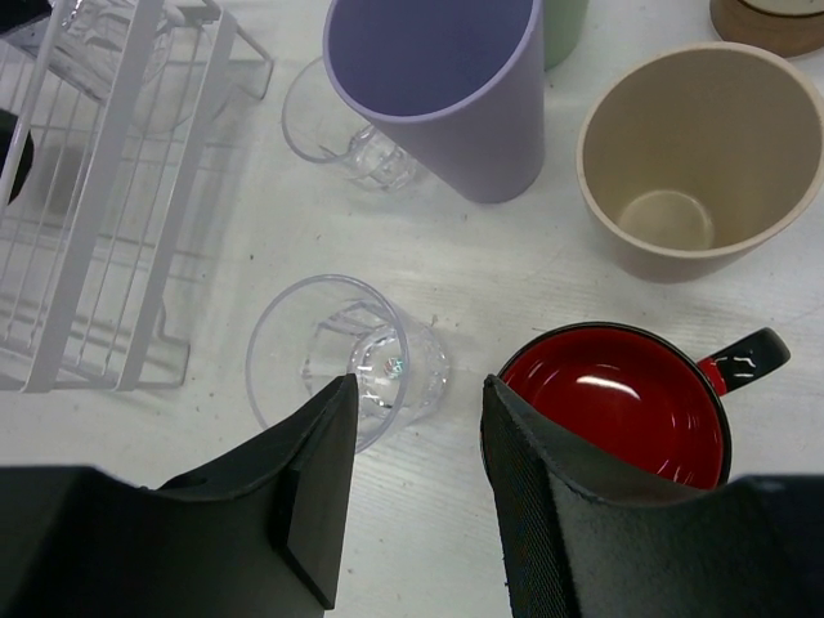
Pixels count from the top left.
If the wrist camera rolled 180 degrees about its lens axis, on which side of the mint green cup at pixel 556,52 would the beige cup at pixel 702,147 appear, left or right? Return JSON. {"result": "left"}
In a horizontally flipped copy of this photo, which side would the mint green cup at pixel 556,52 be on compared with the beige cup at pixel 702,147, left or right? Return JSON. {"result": "right"}
